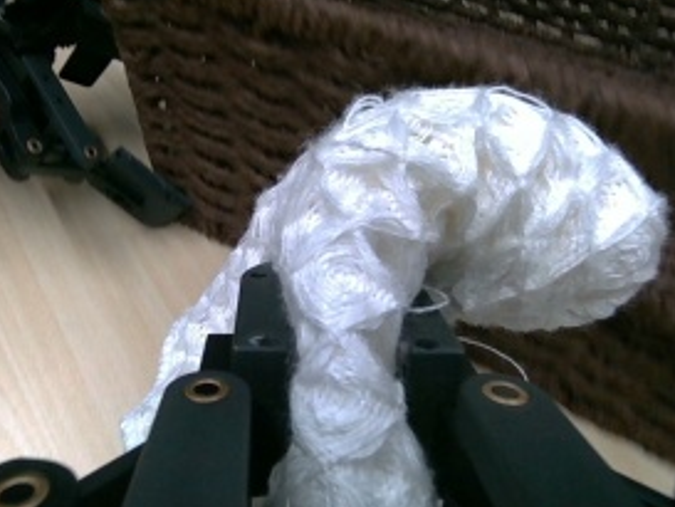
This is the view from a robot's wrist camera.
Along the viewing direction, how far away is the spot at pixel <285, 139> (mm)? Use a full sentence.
From the viewpoint of this photo, the spot at pixel <285, 139> is 176 mm away.
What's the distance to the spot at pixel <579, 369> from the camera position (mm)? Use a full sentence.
The distance from the camera to the spot at pixel <579, 369> is 186 mm.
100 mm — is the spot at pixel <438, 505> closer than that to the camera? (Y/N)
Y.
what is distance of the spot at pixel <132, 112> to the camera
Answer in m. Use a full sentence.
Looking through the camera, the spot at pixel <132, 112> is about 0.292 m away.
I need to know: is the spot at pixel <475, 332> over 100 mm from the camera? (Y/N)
Y.
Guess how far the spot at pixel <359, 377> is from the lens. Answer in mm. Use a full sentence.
The spot at pixel <359, 377> sits 76 mm from the camera.
